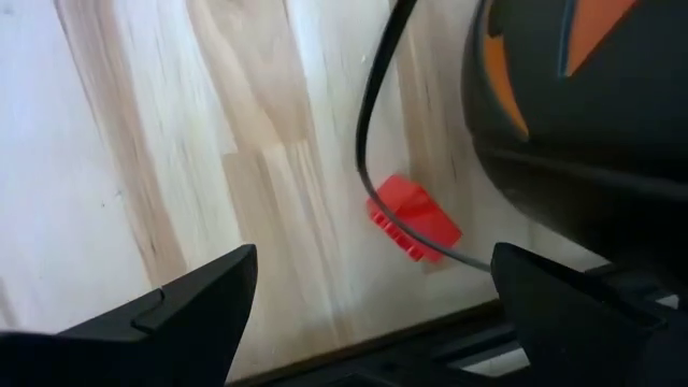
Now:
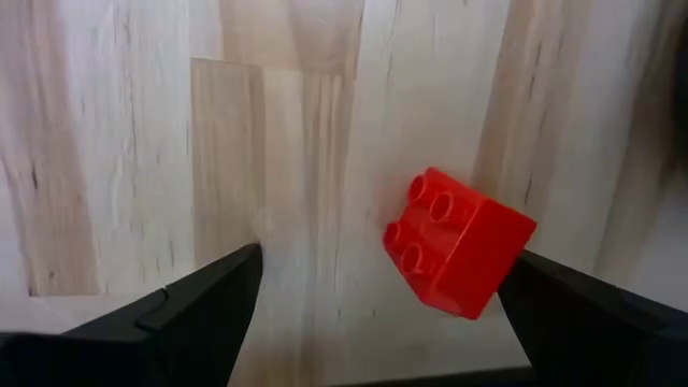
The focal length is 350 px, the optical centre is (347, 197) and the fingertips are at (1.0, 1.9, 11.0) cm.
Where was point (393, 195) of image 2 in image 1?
[362, 197]
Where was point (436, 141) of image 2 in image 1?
[378, 156]
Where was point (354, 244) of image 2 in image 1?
[346, 238]
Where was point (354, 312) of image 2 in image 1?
[361, 285]
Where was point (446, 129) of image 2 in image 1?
[382, 147]
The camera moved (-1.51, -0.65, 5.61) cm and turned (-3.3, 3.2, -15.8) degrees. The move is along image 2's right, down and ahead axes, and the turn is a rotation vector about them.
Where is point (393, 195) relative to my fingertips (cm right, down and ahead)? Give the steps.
Match in image 1: (362, 197)
Lens distortion: small
Without the rotation = (362, 197) rotated by (3.3, -3.2, 15.8) degrees = (345, 178)
Parallax in x = 345 - 393 = -48 px
Pixels from centre = 345 - 347 = -2 px
Depth = (focal length × move right - pixels from centre × move ahead) / parallax = (350 × (-1.51) - (-2) × 5.61) / (-48) = (-528.5 - (-11.22)) / (-48) = -517.28 / (-48) = 10.8 cm
Right of the camera = (x - centre x) × depth / focal length = (393 - 347) × 10.8 / 350 = 1.4 cm
Down from the camera = (y - centre y) × depth / focal length = (195 - 197) × 10.8 / 350 = -0.1 cm
From the fingertips = (right, down, depth) - fingertips = (1.4, -0.1, 10.8) - (1.0, 1.9, 11.0) = (0.4, -2.0, -0.2) cm
Is that point where the fingertips would close? no
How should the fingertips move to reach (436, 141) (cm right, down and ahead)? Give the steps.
Match in image 1: (378, 156)
Lens distortion: small
Without the rotation = (378, 156) rotated by (3.3, -3.2, 15.8) degrees = (372, 143)
Parallax in x = 372 - 436 = -64 px
Pixels from centre = 372 - 347 = 25 px
Depth = (focal length × move right - pixels from centre × move ahead) / parallax = (350 × (-1.51) - 25 × 5.61) / (-64) = (-528.5 - 140.25) / (-64) = -668.75 / (-64) = 10.4 cm
Right of the camera = (x - centre x) × depth / focal length = (436 - 347) × 10.4 / 350 = 2.6 cm
Down from the camera = (y - centre y) × depth / focal length = (141 - 197) × 10.4 / 350 = -1.7 cm
From the fingertips = (right, down, depth) - fingertips = (2.6, -1.7, 10.4) - (1.0, 1.9, 11.0) = (1.6, -3.6, -0.6) cm
Is that point where the fingertips would close? no
